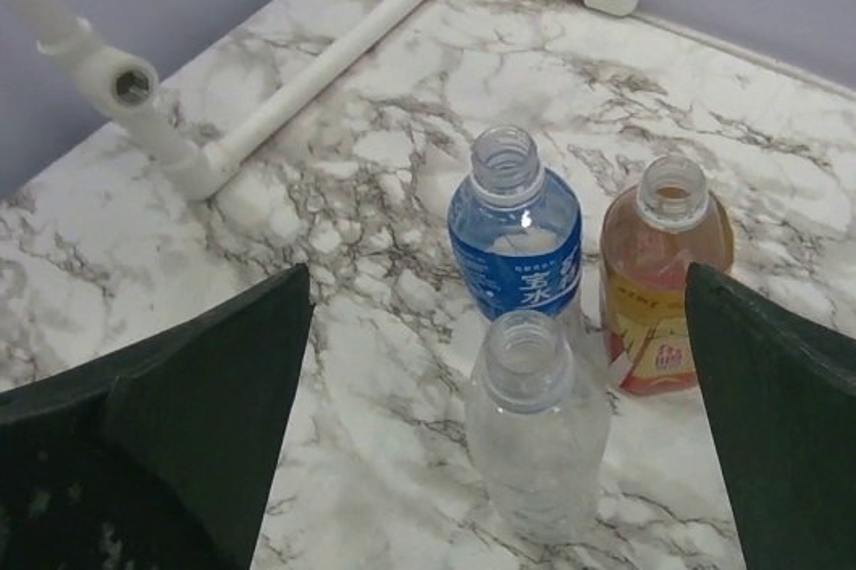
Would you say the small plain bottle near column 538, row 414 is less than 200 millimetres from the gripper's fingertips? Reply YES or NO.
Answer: YES.
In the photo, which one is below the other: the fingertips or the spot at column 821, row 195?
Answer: The fingertips.
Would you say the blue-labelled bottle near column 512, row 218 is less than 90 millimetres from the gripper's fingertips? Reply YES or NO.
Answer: NO.
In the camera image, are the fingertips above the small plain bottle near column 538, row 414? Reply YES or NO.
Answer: YES.
